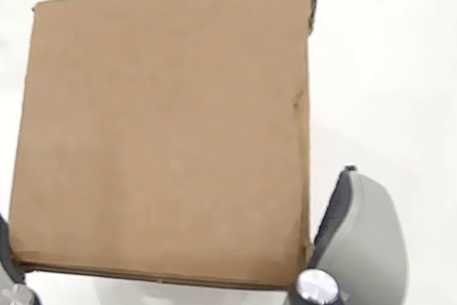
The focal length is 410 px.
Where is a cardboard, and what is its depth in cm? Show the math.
Pixel: (163, 148)
Edges: (20, 130), (308, 138)
Apparent size = sqrt((308 - 20)**2 + (138 - 130)**2) = 288 px
Physical size ~ 7.4 cm
Distance = focal length * physical size / apparent size = 410 * 7.4 / 288 = 10.5 cm
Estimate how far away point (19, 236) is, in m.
0.103
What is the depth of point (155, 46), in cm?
10.7
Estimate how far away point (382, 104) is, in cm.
18.8
